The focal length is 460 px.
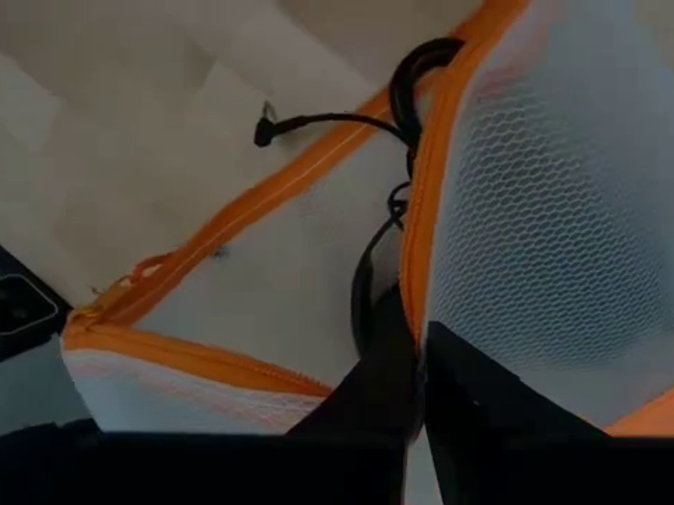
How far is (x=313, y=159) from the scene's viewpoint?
0.860 ft

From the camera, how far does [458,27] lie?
8.95 inches

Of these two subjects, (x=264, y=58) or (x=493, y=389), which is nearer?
(x=493, y=389)

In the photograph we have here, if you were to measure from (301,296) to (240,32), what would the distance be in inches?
6.13

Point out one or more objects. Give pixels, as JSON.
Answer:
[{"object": "black cable", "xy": [405, 101]}, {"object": "orange-edged mesh pouch", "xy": [577, 197]}]

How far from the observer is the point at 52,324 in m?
0.32

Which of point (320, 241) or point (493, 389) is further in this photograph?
point (320, 241)

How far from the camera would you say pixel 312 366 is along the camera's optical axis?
292 millimetres

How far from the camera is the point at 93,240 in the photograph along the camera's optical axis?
31.6 cm

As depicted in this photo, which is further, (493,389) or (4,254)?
(4,254)

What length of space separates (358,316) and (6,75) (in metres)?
0.27

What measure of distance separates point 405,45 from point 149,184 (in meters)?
0.18

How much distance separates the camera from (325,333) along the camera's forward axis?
0.28 metres

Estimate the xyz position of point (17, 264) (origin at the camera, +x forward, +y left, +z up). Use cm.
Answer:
(33.8, 22.6, -0.9)

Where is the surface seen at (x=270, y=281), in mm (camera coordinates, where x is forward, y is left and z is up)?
(287, 41, -18)

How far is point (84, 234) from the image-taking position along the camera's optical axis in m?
0.32

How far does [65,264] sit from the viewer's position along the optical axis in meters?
0.33

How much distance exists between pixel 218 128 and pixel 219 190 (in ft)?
0.12
